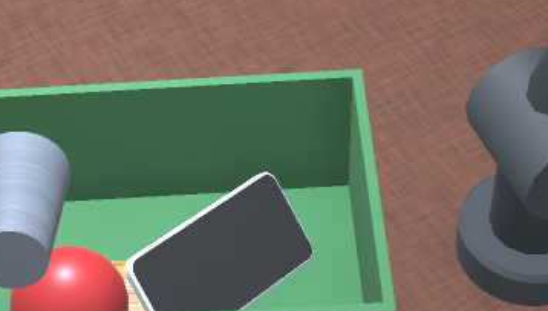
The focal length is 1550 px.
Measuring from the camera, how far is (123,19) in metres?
1.267

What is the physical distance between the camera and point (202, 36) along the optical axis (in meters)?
1.253

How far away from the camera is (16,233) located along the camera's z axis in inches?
38.03

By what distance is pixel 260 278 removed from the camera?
1.065m

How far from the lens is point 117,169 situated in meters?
1.115

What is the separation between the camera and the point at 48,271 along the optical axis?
100.2 centimetres

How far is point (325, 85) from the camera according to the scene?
1.062m

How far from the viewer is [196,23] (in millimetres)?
1262

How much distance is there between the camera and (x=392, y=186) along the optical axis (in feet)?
3.772
